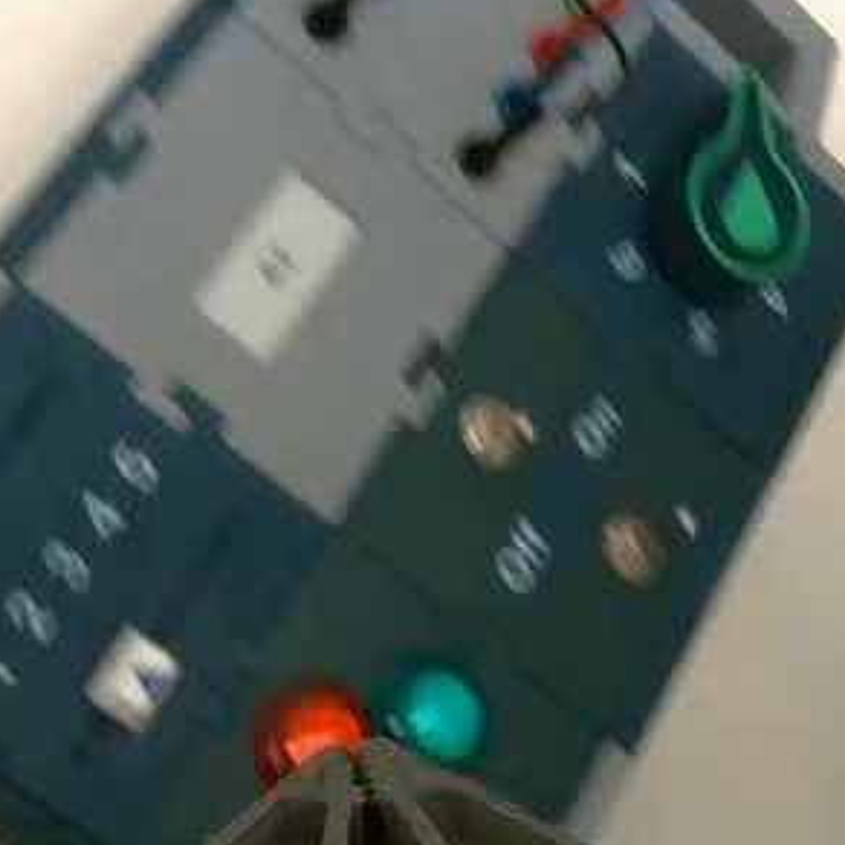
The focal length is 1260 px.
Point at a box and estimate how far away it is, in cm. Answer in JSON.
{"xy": [10, 542], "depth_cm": 29.5}
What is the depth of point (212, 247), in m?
0.323
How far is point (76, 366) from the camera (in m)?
0.306
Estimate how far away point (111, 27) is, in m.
0.395
